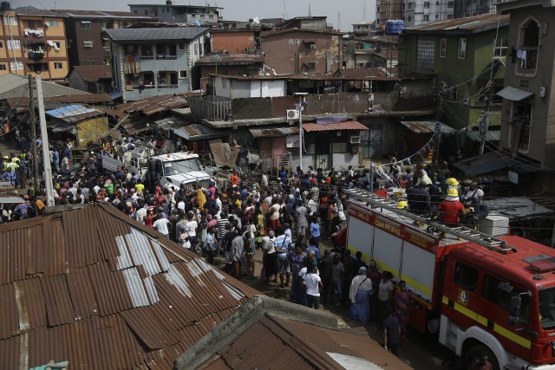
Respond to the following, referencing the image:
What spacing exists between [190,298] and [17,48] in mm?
63750

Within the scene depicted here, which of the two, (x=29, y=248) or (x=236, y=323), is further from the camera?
(x=29, y=248)

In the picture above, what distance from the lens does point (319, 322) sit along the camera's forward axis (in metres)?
6.87

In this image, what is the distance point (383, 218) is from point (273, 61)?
3161 cm

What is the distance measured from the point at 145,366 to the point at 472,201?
1106 cm

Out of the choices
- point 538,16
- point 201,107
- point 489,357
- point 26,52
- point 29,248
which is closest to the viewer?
point 29,248

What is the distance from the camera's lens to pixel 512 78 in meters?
22.1

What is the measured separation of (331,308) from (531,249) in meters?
5.37

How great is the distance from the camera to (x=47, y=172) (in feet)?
52.3

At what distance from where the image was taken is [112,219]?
29.2 feet

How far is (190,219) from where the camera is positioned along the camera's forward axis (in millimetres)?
16109

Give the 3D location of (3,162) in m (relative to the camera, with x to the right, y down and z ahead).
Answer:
(-14.24, -1.17, 27.17)

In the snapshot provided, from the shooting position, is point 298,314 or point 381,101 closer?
point 298,314

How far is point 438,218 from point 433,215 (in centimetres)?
26

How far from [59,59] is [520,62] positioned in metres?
57.0

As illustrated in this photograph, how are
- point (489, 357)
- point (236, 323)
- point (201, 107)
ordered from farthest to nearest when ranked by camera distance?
1. point (201, 107)
2. point (489, 357)
3. point (236, 323)

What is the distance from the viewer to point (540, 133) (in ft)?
66.6

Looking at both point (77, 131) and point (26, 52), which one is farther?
point (26, 52)

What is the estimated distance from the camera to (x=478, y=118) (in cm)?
2920

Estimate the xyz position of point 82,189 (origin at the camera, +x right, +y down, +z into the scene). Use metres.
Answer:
(-7.53, 0.17, 20.25)

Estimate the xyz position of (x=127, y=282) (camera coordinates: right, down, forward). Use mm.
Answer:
(-2204, 1444, 7715)

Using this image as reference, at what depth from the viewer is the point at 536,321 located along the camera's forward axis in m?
8.88

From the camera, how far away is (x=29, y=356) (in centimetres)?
661
